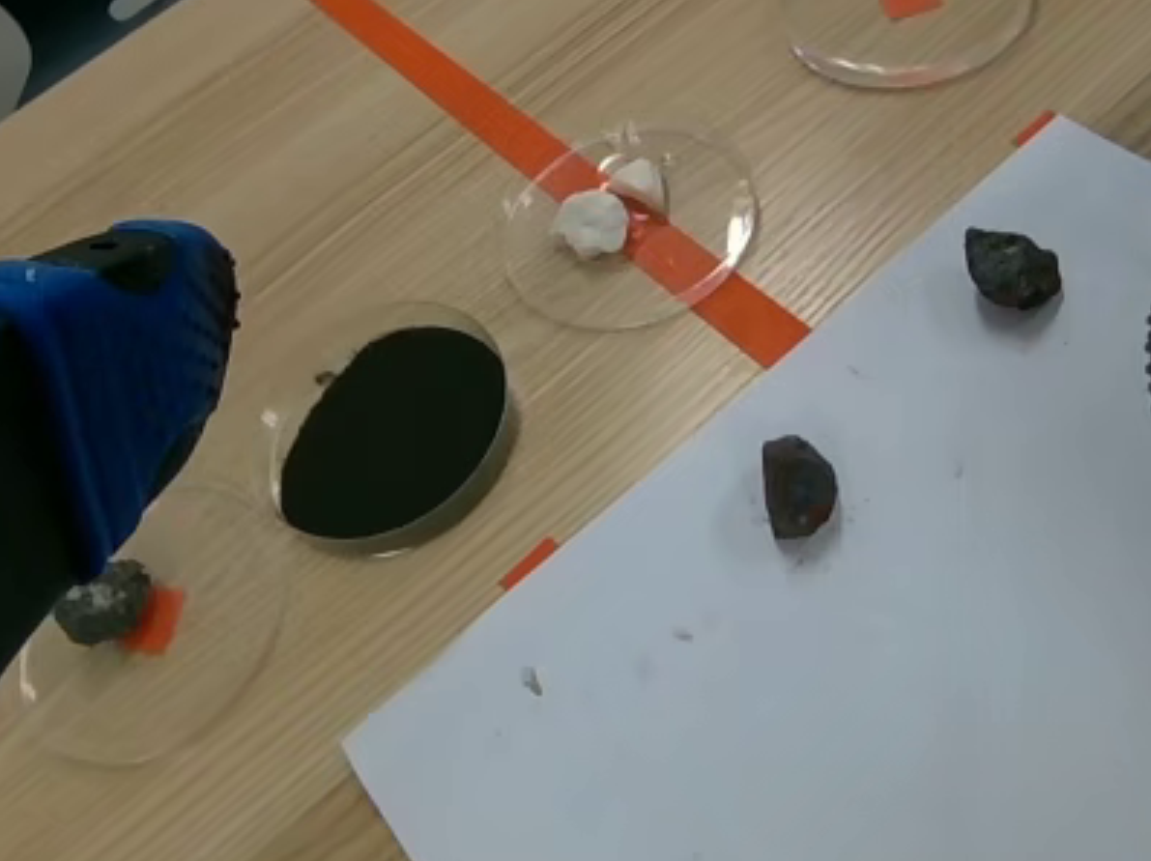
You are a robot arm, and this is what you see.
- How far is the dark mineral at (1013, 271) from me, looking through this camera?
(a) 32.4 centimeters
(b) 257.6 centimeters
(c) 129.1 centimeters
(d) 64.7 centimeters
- (a)
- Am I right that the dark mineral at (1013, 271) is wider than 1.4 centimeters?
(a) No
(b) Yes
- (b)
